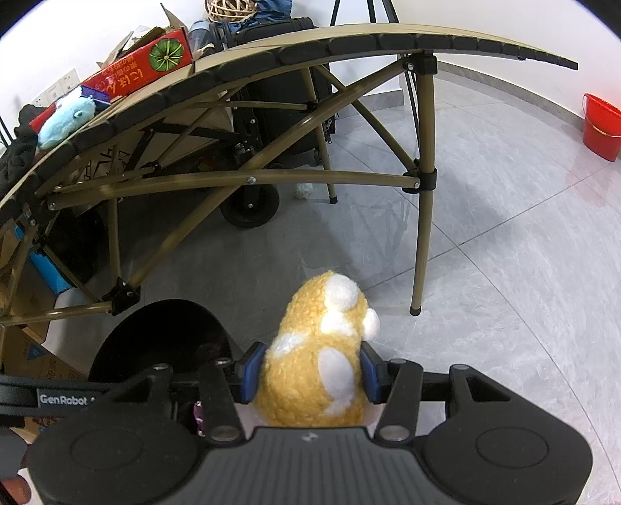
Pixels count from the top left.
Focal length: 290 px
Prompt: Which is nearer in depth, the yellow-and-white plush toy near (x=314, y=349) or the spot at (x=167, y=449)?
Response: the spot at (x=167, y=449)

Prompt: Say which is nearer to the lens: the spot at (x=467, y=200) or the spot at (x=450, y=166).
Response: the spot at (x=467, y=200)

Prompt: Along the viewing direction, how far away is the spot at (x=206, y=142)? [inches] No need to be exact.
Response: 26 inches

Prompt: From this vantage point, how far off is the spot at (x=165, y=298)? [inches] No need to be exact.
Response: 28 inches

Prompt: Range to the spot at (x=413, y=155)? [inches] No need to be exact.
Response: 36 inches

